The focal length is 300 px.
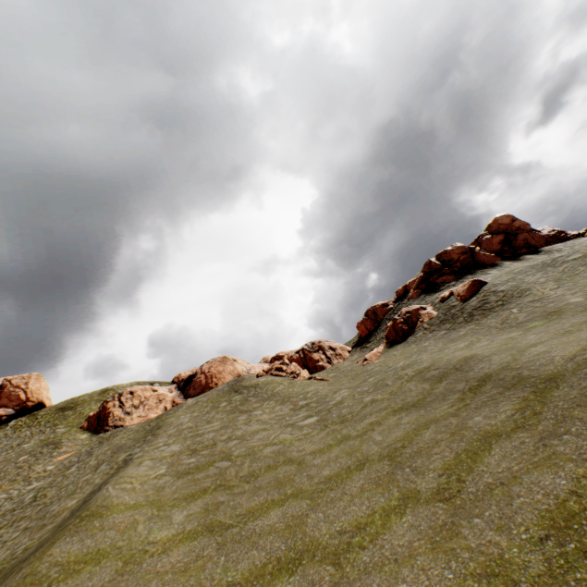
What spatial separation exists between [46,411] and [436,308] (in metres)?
70.7

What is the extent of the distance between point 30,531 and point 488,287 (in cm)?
3692

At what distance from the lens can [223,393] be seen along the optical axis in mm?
34809

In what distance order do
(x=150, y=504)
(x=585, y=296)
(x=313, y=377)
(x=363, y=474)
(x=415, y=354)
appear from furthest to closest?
(x=313, y=377) > (x=415, y=354) > (x=585, y=296) > (x=150, y=504) > (x=363, y=474)

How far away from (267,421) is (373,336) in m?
26.0

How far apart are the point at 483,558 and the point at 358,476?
5181mm

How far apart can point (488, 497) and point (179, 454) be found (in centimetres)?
1818

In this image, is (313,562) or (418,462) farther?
(418,462)

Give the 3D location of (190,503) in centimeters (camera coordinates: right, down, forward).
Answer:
(-436, 895, 1252)

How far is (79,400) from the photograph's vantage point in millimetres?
61678

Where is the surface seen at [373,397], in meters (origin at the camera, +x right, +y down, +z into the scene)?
(5.08, 6.59, 18.63)

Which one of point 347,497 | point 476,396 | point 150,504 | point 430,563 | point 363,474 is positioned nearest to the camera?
point 430,563

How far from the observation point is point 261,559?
7.81m

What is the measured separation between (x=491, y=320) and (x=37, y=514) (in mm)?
34203

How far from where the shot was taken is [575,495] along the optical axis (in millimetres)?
5627

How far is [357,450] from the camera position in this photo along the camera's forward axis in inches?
481

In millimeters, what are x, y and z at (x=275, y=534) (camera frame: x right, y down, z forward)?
(-512, 7080, 8615)

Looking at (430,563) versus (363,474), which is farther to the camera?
(363,474)

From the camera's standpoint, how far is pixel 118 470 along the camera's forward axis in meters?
20.4

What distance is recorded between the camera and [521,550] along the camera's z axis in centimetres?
522

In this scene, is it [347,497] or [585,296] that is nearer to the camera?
[347,497]

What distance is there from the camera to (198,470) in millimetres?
15809

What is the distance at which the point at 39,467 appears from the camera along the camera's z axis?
31.9m
